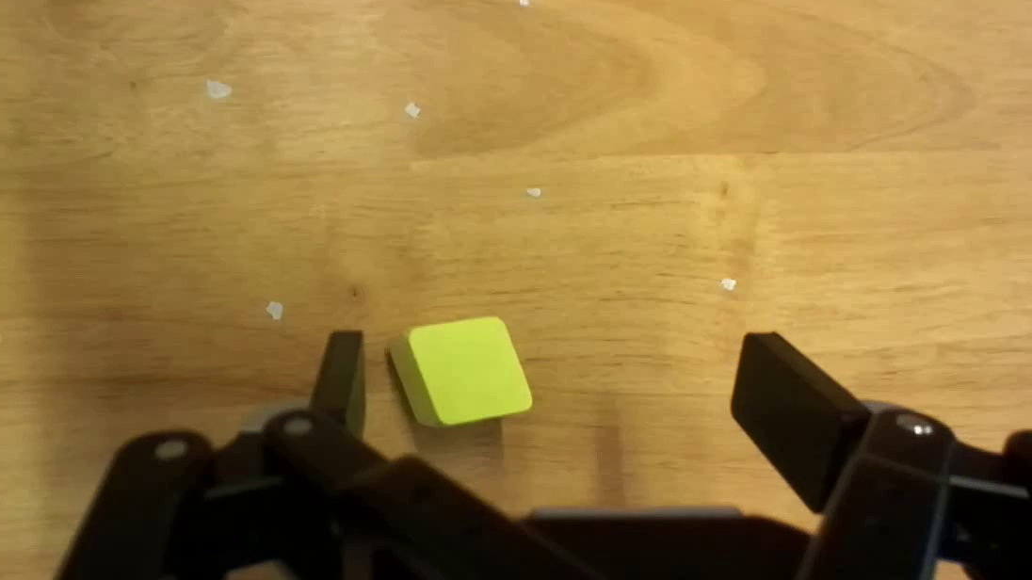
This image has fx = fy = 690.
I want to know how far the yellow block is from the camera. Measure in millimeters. The depth is 212mm.
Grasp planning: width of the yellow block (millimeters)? Something like 39mm.
